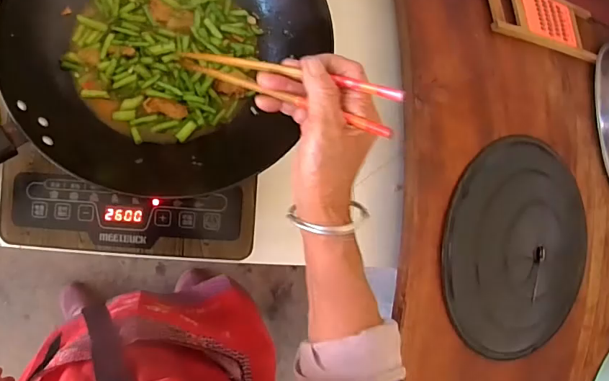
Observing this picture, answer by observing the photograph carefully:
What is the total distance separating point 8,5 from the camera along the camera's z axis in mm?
324

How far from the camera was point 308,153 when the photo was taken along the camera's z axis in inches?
12.34

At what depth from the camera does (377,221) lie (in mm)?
612

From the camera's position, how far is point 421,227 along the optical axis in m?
0.538

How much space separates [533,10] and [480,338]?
48.0 cm

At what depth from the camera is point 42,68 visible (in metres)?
0.358

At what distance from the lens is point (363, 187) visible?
61.1 centimetres

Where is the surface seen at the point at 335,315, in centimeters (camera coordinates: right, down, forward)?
(2.7, 9.3, 33.1)

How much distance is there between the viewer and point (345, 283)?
32.5 centimetres

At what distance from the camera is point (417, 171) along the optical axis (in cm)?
54.6

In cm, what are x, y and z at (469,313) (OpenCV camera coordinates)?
(22.8, 15.2, 54.2)

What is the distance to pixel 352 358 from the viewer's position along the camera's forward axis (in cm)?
31.5

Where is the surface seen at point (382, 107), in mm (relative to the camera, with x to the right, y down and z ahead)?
(115, -114, 612)
